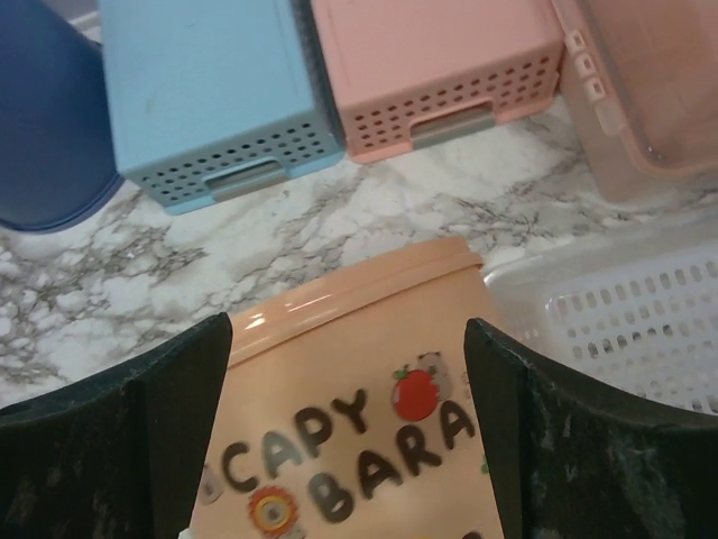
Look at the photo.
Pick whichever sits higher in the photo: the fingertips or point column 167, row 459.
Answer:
The fingertips are higher in the photo.
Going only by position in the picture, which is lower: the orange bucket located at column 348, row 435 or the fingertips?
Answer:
In the picture, the orange bucket located at column 348, row 435 appears lower than the fingertips.
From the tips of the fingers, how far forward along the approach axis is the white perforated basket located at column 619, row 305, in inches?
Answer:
Around 3 in to go.
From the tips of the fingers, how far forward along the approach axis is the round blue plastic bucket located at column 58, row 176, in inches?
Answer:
Around 11 in to go.
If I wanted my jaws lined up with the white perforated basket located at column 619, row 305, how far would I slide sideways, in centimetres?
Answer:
Should be 18 cm to the right.
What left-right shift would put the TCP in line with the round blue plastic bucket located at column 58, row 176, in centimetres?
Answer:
Looks like 30 cm to the left.
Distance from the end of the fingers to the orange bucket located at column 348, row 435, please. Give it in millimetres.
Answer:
Roughly 59 mm.
